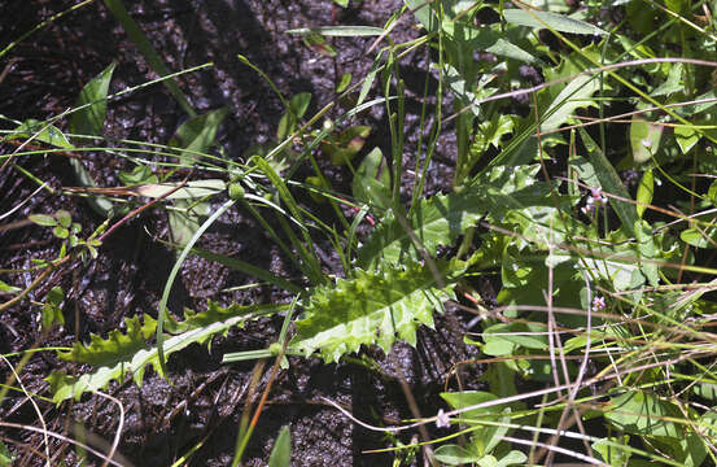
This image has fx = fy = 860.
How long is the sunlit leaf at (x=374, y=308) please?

Roughly 0.115 meters.

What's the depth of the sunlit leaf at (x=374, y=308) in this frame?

Roughly 0.517 meters.

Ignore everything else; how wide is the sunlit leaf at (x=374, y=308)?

Roughly 0.051 meters.

